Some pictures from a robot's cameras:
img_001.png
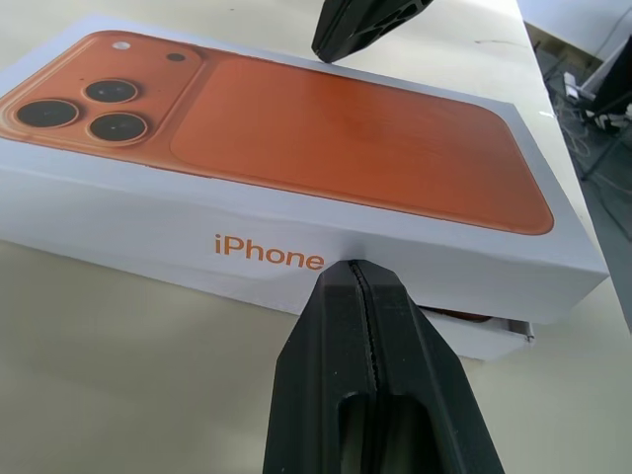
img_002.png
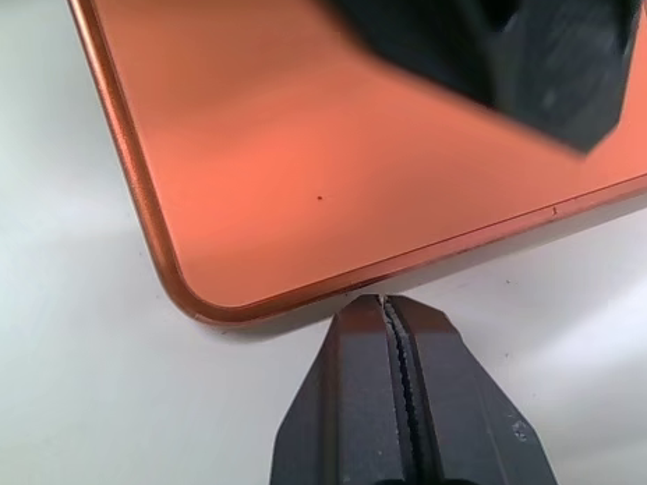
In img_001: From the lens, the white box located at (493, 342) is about twelve centimetres away.
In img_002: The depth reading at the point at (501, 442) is six centimetres.
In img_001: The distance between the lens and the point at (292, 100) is thirteen centimetres.
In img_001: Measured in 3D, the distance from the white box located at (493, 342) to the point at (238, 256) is eight centimetres.
